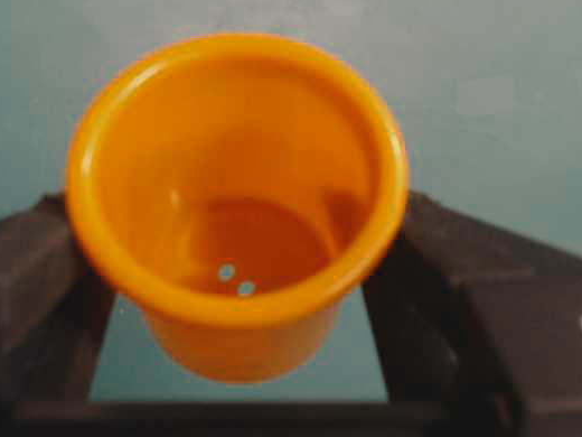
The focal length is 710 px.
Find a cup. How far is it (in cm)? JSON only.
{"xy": [237, 167], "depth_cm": 15.4}
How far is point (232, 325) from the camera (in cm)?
10.2
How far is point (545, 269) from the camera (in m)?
0.090
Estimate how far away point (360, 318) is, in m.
0.242
